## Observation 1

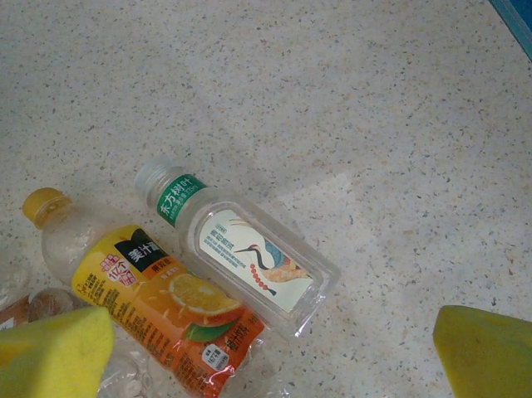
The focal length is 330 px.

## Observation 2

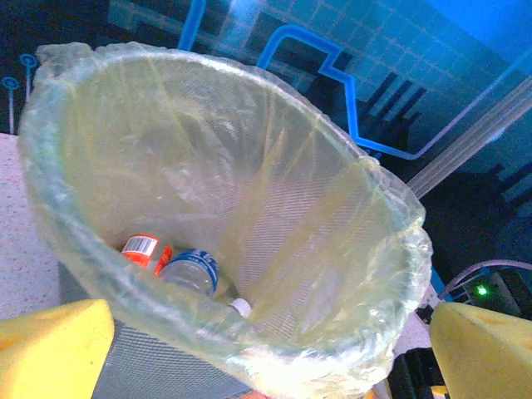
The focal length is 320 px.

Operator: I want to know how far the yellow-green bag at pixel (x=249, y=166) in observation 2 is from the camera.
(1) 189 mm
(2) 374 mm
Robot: 2
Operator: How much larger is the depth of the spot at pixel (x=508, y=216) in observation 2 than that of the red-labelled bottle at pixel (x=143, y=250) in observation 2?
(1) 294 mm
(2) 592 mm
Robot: 1
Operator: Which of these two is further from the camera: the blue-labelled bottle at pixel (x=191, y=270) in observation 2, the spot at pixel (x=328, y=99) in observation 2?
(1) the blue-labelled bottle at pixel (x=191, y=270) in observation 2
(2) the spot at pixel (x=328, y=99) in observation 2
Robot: 2
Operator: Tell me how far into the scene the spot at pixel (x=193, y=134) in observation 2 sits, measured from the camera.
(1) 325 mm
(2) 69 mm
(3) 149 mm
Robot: 1
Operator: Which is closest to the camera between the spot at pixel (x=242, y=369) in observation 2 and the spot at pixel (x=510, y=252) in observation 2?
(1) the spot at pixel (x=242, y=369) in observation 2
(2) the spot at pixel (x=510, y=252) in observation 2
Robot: 1
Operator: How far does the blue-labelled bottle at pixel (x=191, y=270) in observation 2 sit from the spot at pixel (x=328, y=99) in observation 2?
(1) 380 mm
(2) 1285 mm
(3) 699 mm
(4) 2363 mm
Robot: 1
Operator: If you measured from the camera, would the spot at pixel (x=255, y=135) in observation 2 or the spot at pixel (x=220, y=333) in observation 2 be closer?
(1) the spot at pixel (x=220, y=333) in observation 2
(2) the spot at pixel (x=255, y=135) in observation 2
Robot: 1
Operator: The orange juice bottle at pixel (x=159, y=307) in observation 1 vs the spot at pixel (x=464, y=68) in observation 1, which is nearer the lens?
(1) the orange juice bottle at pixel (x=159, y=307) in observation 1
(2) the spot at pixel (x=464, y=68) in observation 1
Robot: 1
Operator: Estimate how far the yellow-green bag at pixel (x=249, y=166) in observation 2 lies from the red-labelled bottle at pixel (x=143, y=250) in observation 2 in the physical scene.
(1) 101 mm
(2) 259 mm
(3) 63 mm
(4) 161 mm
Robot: 4
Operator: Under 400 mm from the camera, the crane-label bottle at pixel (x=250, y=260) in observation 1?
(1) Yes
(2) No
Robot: 1
